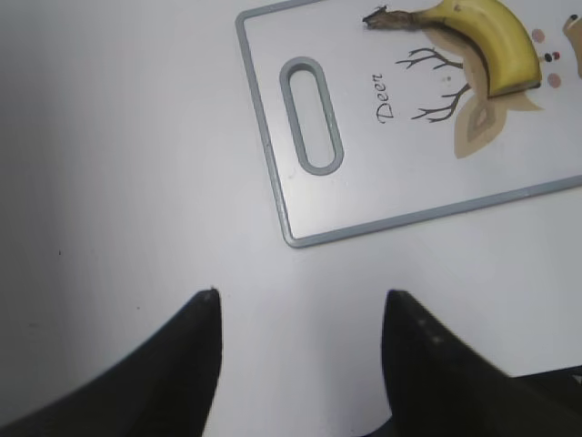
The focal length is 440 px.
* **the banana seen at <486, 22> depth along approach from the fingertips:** 29.7 centimetres.
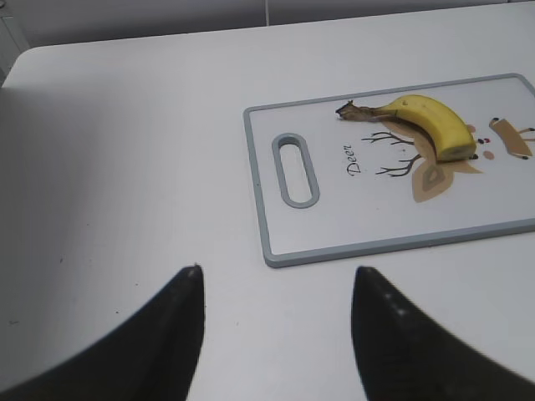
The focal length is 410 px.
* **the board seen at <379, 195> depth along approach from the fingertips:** 29.1 centimetres.
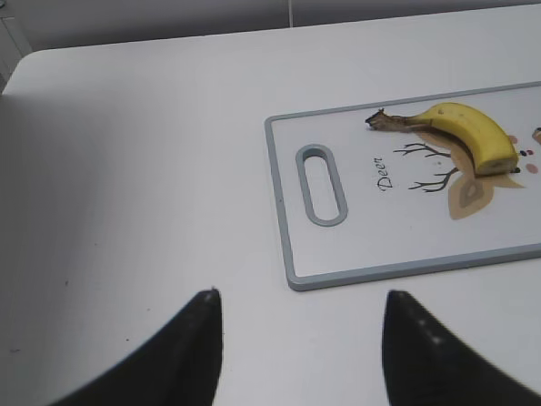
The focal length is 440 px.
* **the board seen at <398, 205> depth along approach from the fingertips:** 30.0 centimetres.
